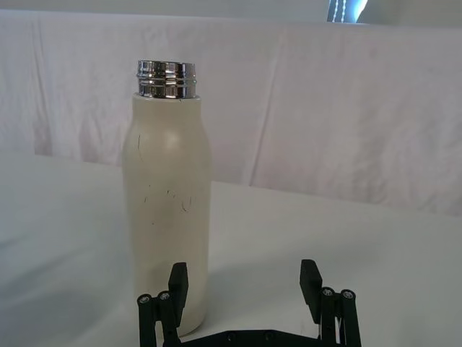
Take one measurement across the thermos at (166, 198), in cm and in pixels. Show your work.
True size ≈ 6.1 cm
Edges: (126, 198), (210, 198)
Size in the image = 210 - 126 = 84 px
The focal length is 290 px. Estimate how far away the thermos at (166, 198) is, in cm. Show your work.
Distance = focal length * true size / size in the image = 290 * 6.1 / 84 = 21.1 cm
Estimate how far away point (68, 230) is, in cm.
38.7
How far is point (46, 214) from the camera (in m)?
0.423
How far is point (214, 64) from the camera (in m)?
0.555
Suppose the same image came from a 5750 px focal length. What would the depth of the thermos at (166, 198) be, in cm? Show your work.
Distance = focal length * true size / size in the image = 5750 * 6.1 / 84 = 417.6 cm
